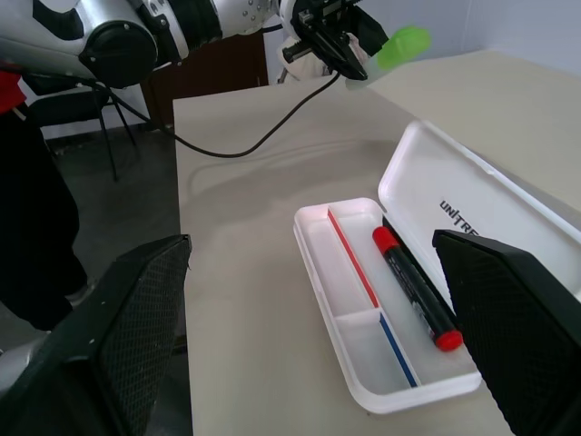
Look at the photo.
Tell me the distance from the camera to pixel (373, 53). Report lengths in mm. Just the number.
325
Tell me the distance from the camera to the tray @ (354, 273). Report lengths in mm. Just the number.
303
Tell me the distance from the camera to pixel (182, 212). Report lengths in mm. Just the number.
397
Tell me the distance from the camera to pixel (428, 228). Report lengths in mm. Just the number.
293
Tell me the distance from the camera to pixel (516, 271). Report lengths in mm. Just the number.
68
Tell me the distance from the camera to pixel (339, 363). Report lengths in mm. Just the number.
242
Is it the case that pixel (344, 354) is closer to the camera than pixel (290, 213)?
yes
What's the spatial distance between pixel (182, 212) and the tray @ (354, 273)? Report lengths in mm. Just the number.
203
